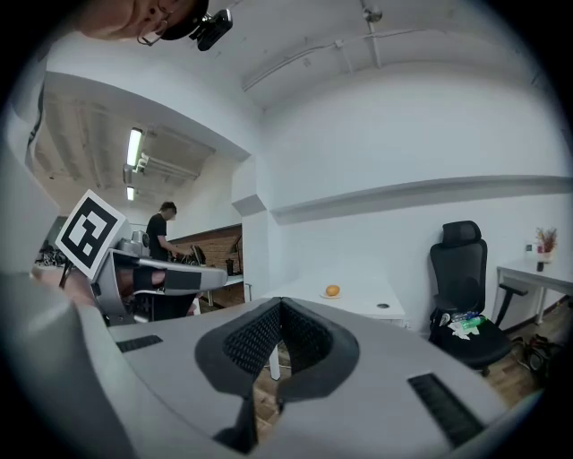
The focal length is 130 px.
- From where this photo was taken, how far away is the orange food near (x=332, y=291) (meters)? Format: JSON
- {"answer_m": 0.77}
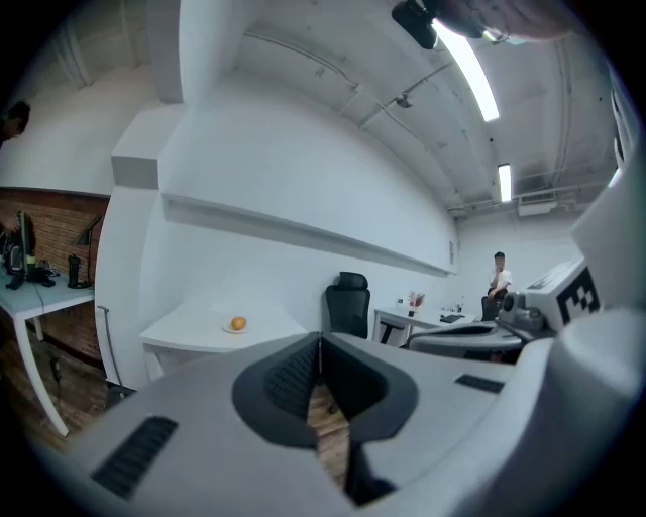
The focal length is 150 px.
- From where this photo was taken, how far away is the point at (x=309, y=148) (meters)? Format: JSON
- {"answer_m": 1.26}
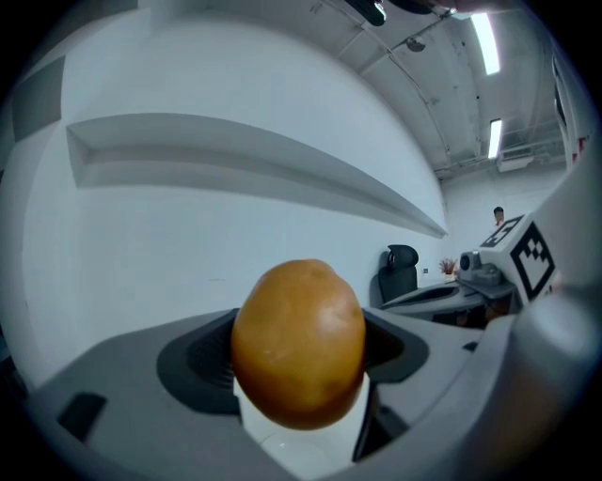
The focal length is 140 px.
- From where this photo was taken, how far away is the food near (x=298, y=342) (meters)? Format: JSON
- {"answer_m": 0.06}
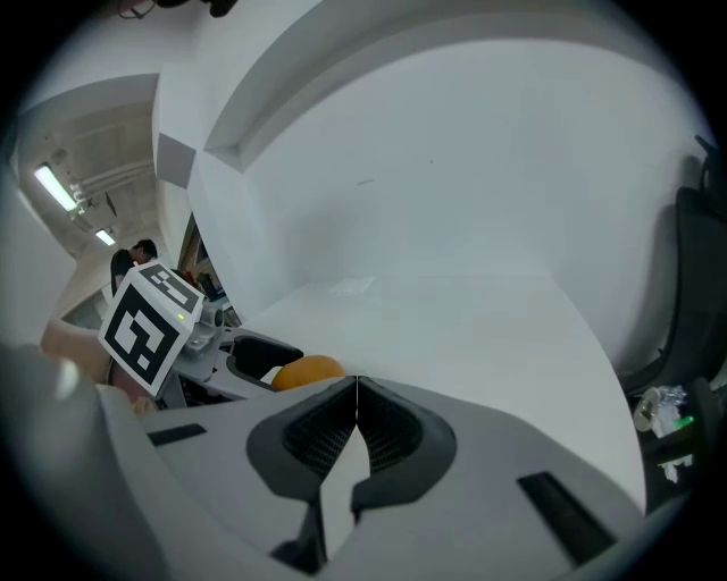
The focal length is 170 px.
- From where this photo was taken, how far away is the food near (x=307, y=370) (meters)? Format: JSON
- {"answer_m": 0.18}
